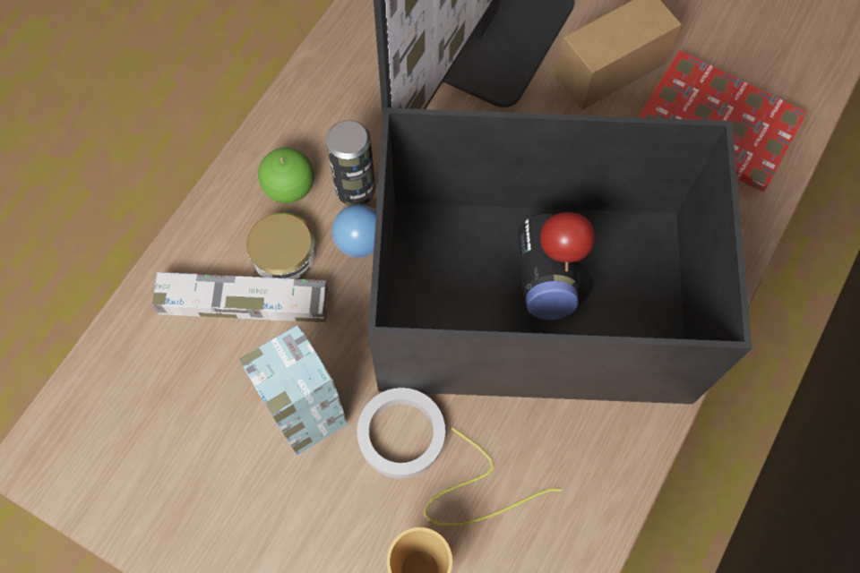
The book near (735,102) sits 127.1 cm from the camera.
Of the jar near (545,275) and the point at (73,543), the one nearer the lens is the jar near (545,275).
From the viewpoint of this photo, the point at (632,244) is 120.9 cm away.
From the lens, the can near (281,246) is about 117.1 cm away.
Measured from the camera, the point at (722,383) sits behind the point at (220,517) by 91.8 cm.
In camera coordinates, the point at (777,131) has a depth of 125.5 cm.
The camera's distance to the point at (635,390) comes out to 109.0 cm.
